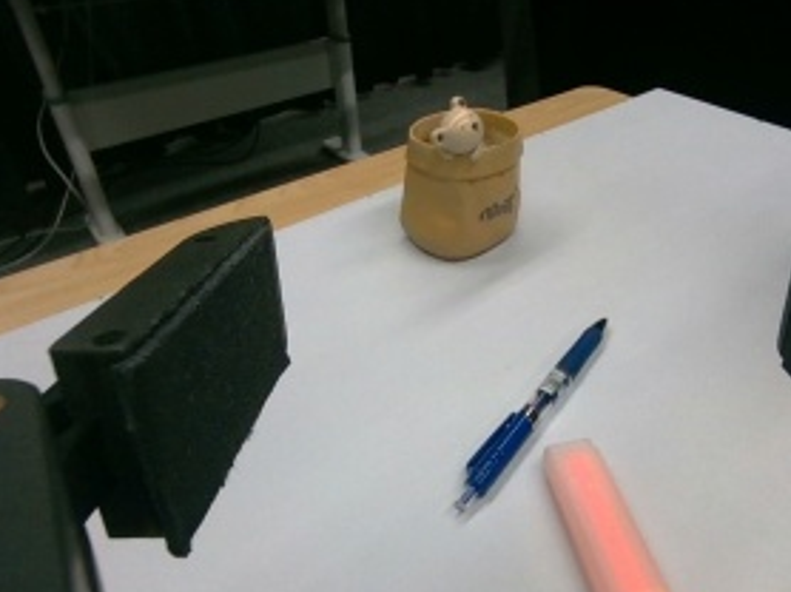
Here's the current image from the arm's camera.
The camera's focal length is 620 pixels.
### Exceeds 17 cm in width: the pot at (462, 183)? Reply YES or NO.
NO

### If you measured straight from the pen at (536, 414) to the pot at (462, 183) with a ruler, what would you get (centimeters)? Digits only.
15.9

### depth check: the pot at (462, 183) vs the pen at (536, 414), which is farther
pot

